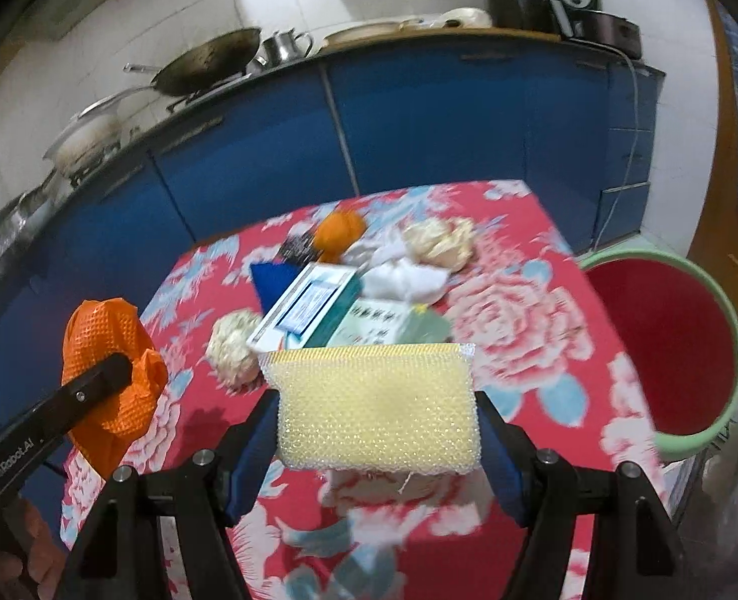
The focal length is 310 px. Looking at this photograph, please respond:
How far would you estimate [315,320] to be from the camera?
205 mm

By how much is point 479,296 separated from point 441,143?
0.522 meters

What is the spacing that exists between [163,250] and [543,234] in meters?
0.732

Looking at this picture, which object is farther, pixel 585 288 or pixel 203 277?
pixel 203 277

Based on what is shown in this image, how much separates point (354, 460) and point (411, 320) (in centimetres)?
12.9

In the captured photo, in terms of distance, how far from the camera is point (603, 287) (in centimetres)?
30.2

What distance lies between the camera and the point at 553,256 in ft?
0.835

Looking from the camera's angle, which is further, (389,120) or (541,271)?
(389,120)

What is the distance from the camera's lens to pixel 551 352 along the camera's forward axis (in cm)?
18.7

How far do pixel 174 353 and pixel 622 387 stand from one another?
414 millimetres

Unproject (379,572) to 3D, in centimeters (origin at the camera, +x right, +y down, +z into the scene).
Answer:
(0.5, 14.5, 11.7)

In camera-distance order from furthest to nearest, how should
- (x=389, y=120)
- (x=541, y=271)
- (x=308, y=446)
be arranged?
1. (x=389, y=120)
2. (x=541, y=271)
3. (x=308, y=446)

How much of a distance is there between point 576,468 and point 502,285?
19.8 centimetres

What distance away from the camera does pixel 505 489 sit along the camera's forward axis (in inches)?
2.73

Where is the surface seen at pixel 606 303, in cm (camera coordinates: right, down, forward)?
(31.1, 0.0, 31.7)

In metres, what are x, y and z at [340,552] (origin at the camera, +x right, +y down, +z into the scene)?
(-0.017, 0.141, 0.130)

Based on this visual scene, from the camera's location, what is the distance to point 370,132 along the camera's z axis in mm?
576

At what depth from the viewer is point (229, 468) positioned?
0.068 meters

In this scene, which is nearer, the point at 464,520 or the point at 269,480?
the point at 464,520

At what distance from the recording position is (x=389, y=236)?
0.831ft

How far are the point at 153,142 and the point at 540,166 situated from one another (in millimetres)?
948

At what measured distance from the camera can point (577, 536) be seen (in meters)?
0.099

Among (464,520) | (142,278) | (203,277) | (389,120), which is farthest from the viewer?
(142,278)
